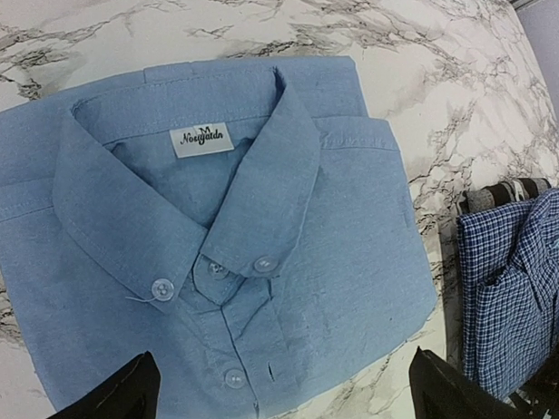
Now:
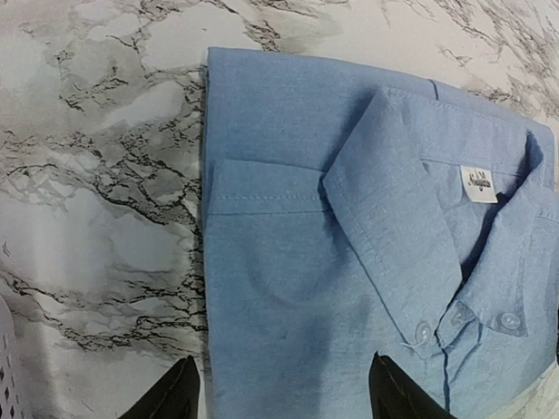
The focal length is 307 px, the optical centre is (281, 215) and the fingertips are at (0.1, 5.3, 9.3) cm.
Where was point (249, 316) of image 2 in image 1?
[35, 294]
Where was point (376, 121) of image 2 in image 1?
[62, 128]
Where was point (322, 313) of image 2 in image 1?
[74, 282]
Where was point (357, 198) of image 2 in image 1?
[57, 188]
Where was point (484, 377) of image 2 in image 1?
[300, 332]
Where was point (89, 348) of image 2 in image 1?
out of view
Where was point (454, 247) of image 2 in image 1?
[170, 203]
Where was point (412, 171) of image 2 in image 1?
[89, 154]
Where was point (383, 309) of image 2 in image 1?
[101, 270]
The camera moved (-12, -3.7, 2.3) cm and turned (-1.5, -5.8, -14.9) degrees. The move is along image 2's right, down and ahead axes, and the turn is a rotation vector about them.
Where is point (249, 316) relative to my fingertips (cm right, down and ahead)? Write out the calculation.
In image 1: (35, 294)
Lens distortion: too large to triangulate
Estimated depth ≈ 12.0 cm
Right of the camera ≈ -1.3 cm
Down from the camera ≈ 4.1 cm
Offset = (right, down, depth) - fingertips = (-1.3, 4.1, 12.0) - (0.1, 5.3, 9.3) = (-1.4, -1.2, 2.7) cm
Between the fingers? no
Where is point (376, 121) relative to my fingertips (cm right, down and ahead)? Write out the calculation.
In image 1: (62, 128)
Lens distortion: too large to triangulate
Estimated depth ≈ 11.0 cm
Right of the camera ≈ 3.6 cm
Down from the camera ≈ -3.6 cm
Offset = (right, down, depth) - fingertips = (3.6, -3.6, 11.0) - (0.1, 5.3, 9.3) = (3.5, -8.9, 1.7) cm
Between the fingers? no
